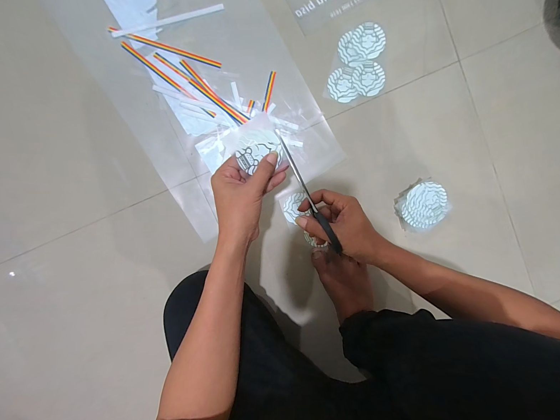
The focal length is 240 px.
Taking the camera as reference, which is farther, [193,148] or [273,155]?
[193,148]

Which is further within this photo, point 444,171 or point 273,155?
point 444,171

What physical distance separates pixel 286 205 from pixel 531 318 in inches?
15.61

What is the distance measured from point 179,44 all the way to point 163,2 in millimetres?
79

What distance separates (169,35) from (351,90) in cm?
37.9

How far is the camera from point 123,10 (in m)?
0.453

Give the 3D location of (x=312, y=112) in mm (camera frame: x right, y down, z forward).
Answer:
(68, -201, 487)

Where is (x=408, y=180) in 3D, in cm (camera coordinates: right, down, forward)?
(28.2, -6.4, 51.7)

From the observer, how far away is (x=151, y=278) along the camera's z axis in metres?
0.525

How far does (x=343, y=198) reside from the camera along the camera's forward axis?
14.40 inches

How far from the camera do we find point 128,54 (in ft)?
1.517

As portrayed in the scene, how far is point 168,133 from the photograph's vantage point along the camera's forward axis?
485 millimetres

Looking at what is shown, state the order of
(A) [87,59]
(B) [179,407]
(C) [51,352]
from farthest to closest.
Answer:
(C) [51,352] > (A) [87,59] > (B) [179,407]

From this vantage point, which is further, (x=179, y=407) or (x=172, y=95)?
(x=172, y=95)

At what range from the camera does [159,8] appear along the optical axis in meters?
0.458

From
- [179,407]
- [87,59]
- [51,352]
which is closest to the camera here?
[179,407]

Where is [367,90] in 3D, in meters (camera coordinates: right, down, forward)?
(0.182, -0.247, 0.488)

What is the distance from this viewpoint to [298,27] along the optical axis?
0.469m

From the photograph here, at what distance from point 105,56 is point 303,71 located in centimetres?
38.6

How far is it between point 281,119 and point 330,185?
17.3 centimetres

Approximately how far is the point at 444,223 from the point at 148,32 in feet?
2.398

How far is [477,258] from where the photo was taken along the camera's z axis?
20.88 inches

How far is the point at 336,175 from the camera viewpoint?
0.509m
